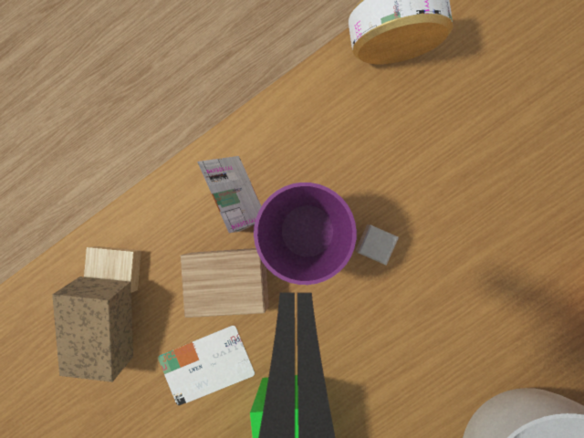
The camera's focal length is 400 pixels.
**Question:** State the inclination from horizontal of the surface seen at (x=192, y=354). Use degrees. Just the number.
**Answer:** 0

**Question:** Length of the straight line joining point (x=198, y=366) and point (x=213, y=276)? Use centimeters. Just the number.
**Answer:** 10.4

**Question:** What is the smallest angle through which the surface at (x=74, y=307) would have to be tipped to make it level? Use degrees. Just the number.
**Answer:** 15

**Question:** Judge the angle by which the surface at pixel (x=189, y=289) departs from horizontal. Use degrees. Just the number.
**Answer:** 0

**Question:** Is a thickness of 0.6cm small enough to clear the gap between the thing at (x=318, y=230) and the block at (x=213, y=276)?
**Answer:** yes

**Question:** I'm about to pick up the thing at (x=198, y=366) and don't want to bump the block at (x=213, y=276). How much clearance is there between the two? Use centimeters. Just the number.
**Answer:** 1.8

